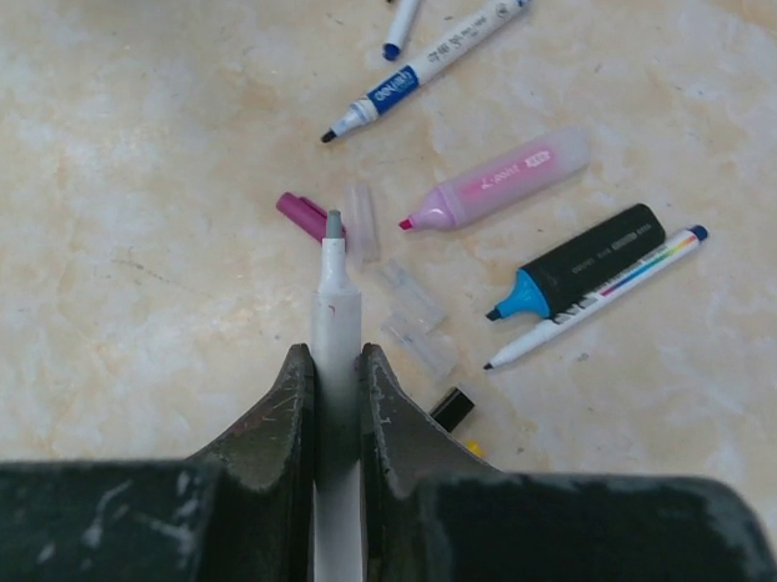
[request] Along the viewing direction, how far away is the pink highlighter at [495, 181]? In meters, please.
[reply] I'd estimate 0.269 m.
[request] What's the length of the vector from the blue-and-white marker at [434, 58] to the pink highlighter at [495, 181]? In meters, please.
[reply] Around 0.073 m.
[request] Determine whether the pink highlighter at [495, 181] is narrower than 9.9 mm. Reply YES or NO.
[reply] NO
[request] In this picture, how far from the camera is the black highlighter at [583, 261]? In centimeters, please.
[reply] Somewhere near 26.3 cm.
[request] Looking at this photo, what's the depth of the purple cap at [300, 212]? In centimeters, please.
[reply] About 27.3 cm from the camera.
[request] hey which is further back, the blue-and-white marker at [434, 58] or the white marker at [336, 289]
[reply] Farther: the blue-and-white marker
